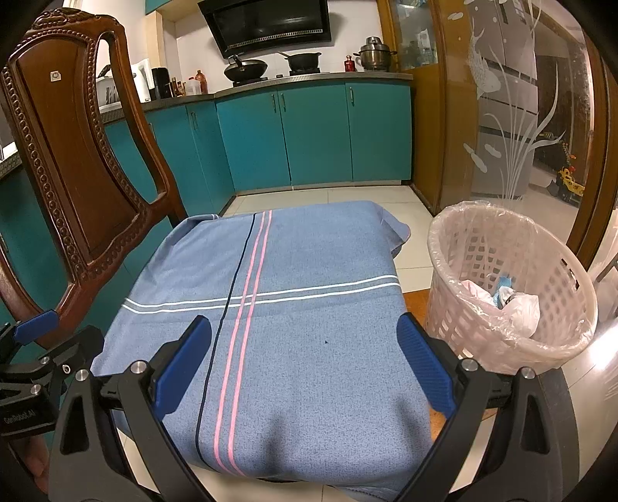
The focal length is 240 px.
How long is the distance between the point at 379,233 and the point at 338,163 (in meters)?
1.259

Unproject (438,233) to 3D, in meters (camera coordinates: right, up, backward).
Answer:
(0.164, 0.022, -0.260)

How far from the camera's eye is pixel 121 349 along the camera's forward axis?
227 millimetres

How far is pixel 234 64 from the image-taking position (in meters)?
1.195

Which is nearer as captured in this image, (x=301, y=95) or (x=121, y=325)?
(x=121, y=325)

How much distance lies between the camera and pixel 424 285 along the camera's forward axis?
32.60 inches

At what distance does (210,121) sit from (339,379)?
60.38 inches

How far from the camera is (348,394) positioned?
0.568ft

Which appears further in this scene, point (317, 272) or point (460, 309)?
point (317, 272)

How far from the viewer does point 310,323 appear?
243 millimetres

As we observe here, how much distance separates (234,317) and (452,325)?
0.248 m

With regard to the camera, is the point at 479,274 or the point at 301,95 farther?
the point at 301,95

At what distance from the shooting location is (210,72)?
58.60 inches

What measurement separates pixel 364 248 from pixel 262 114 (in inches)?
53.30

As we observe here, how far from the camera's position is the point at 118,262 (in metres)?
0.280

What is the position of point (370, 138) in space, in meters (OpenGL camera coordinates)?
(0.414, 0.714, -1.363)

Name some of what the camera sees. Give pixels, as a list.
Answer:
- basket [560,294]

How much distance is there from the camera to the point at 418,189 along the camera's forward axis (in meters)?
1.413
